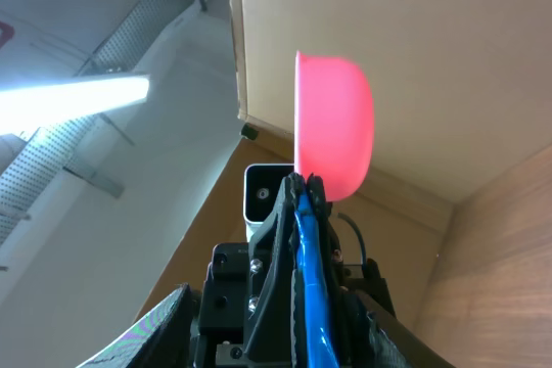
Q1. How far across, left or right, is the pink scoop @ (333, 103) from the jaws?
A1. Just about 1.0 inches right.

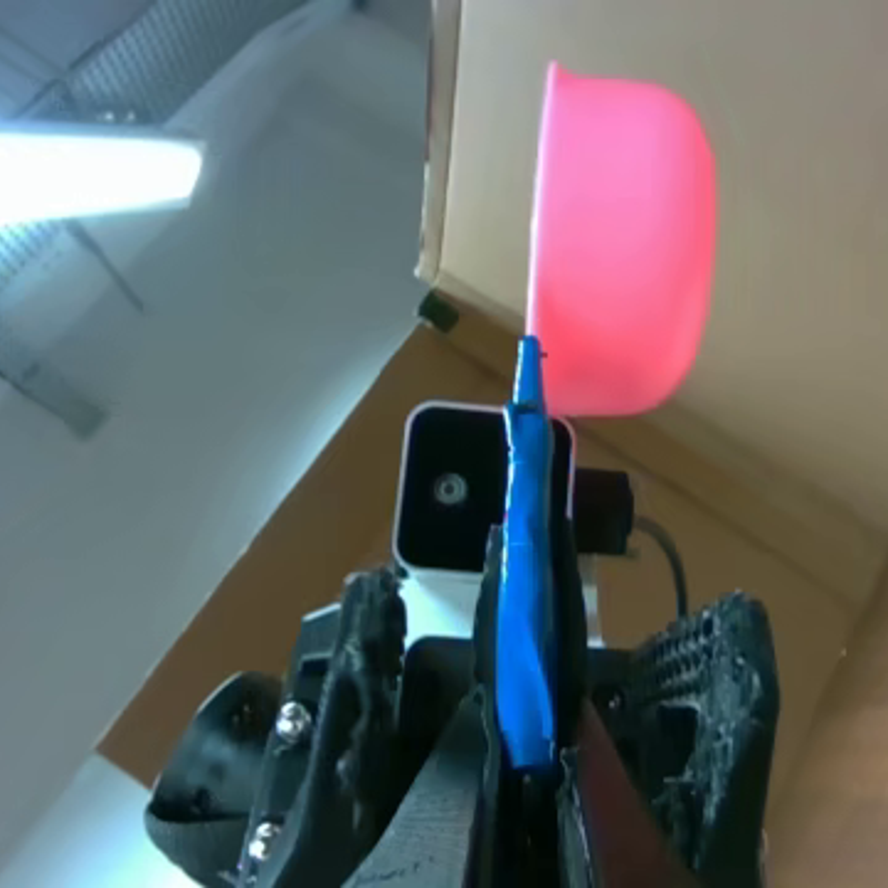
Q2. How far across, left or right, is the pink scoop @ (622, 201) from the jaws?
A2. Just about 0.6 inches right.

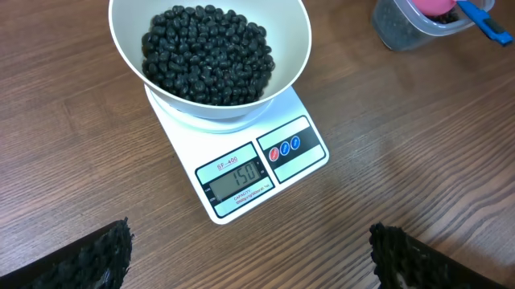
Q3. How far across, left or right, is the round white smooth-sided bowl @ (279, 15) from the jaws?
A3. Just about 0.9 inches right.

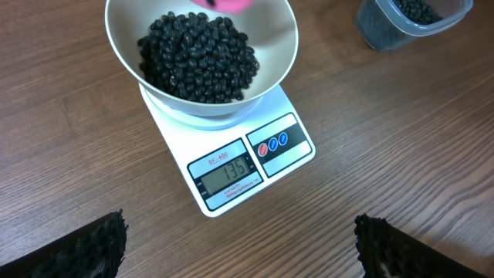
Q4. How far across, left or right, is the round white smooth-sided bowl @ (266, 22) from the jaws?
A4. Just about 0.8 inches right.

